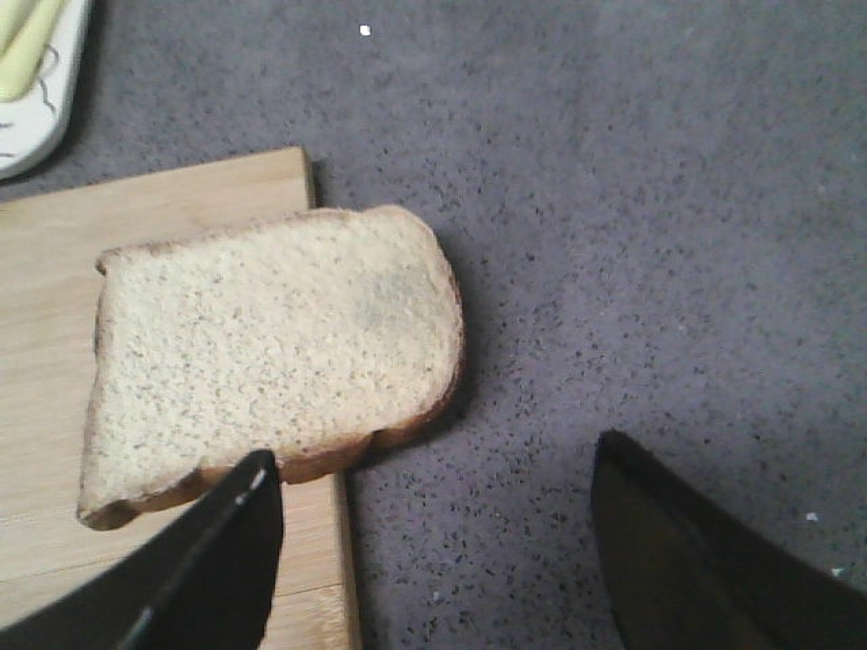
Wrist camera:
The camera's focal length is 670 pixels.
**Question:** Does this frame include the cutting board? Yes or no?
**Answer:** Yes.

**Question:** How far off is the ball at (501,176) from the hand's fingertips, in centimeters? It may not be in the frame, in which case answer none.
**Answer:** none

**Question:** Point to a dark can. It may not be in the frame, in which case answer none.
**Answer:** none

